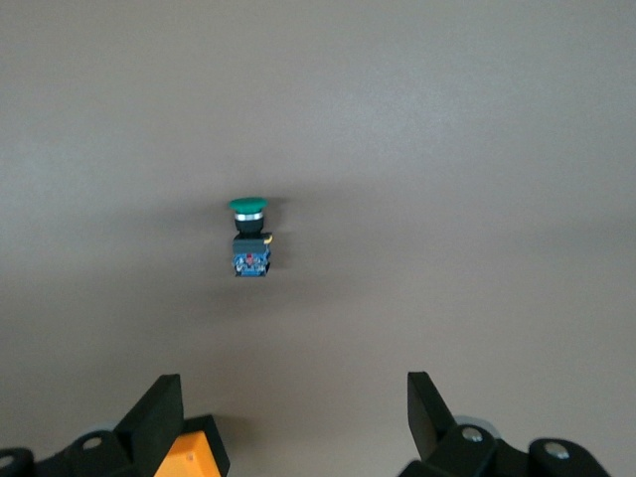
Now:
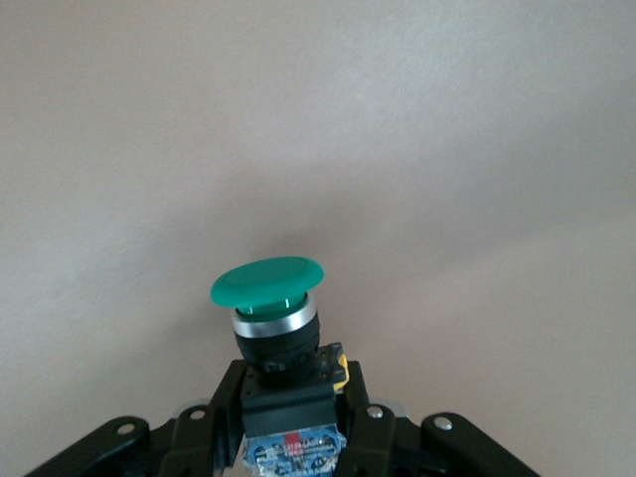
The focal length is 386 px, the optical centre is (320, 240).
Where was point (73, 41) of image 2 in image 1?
[98, 46]
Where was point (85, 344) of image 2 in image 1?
[34, 234]
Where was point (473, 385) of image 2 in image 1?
[276, 349]
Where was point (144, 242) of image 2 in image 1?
[98, 183]
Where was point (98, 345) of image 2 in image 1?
[43, 238]
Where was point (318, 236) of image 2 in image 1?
[209, 220]
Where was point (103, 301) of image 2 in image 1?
[57, 210]
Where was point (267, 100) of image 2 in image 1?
[205, 128]
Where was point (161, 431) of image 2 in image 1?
on the gripper
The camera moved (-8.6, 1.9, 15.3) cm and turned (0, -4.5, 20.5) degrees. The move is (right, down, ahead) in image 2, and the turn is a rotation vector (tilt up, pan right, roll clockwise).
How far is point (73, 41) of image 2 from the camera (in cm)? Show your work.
Same point in image 1: (98, 46)
Lens distortion: small
With the camera's turn undone = (98, 46) rotated by (0, 4.5, -20.5) degrees = (86, 136)
Shift in y = 136 − 41 = 95 px
Pixels from centre = 136 − 240 = -104 px
Depth = (focal length × move down − pixels from centre × move ahead) / shift = (386 × 1.9 − (-104) × 15.3) / 95 = (733.4 − (-1591.2)) / 95 = 2324.6 / 95 = 24.5 cm
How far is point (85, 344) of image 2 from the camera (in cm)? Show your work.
Same point in image 1: (34, 234)
Lens distortion: small
With the camera's turn undone = (34, 234) rotated by (0, 4.5, -20.5) degrees = (93, 325)
Shift in y = 325 − 344 = -19 px
Pixels from centre = 325 − 240 = 85 px
Depth = (focal length × move down − pixels from centre × move ahead) / shift = (386 × 1.9 − 85 × 15.3) / (-19) = (733.4 − 1300.5) / (-19) = -567.1 / (-19) = 29.8 cm
